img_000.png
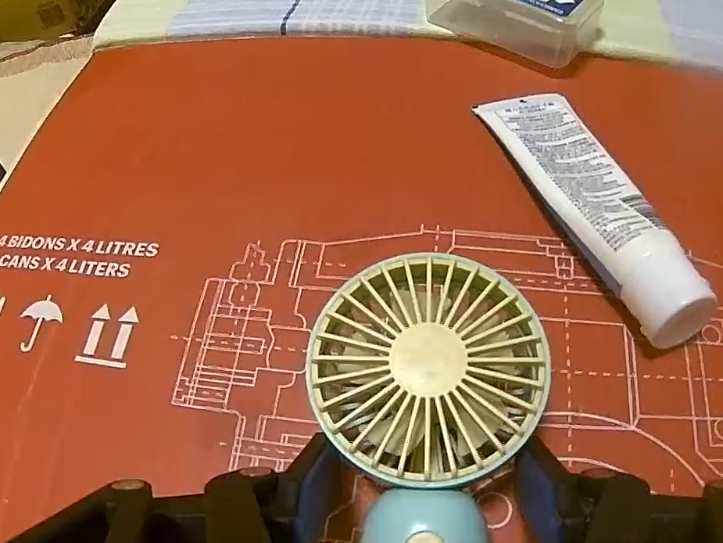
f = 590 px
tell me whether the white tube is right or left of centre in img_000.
right

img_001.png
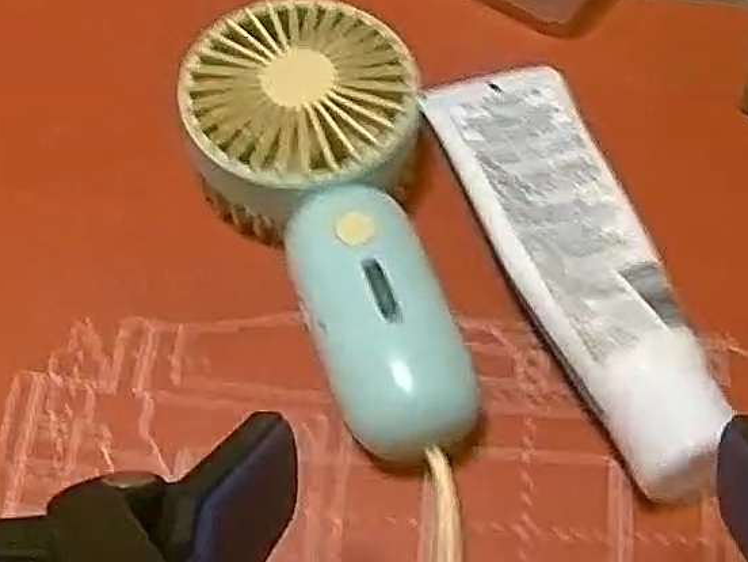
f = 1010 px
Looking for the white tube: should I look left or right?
right

